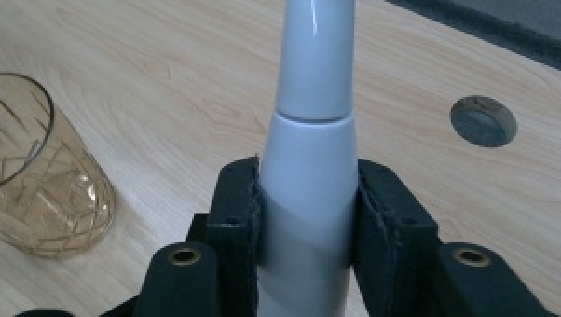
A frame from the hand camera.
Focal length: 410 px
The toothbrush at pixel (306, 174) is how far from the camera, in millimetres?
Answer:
82mm
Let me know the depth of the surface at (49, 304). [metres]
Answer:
0.25m
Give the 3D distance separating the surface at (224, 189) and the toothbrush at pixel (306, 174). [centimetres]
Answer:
2cm
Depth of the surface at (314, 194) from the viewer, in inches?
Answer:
3in
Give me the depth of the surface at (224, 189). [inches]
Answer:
3in
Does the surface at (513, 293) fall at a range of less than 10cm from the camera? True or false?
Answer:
true
